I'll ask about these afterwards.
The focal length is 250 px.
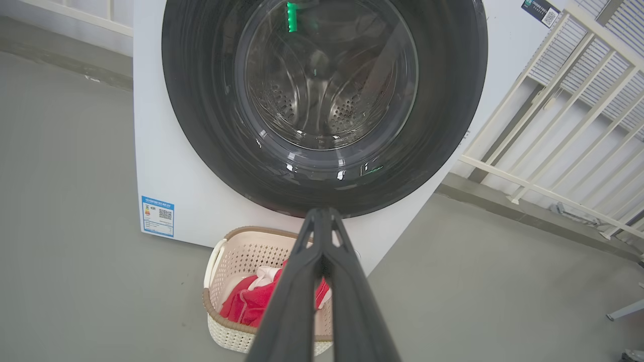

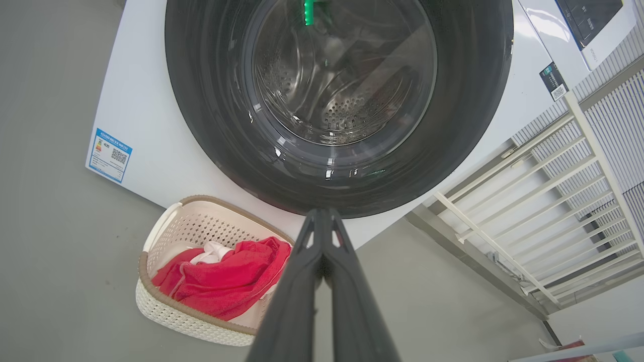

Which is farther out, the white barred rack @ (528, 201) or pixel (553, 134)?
white barred rack @ (528, 201)
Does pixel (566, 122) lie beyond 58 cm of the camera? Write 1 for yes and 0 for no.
1
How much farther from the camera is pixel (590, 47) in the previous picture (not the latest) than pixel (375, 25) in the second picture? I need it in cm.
70.0
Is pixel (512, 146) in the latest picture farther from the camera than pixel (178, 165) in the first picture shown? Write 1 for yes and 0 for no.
1
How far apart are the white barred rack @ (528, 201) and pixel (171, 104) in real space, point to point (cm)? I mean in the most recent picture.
191.2
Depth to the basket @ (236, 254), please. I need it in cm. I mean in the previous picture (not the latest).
55.7
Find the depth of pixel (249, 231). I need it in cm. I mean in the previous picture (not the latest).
55.7
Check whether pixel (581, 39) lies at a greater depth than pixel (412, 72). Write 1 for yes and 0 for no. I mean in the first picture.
1
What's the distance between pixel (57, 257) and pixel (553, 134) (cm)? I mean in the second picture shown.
193.1
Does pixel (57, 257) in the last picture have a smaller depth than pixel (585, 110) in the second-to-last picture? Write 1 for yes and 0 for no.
1
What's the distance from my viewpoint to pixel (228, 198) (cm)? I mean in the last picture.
52.8
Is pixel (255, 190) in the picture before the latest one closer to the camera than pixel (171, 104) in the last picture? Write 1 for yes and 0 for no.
0
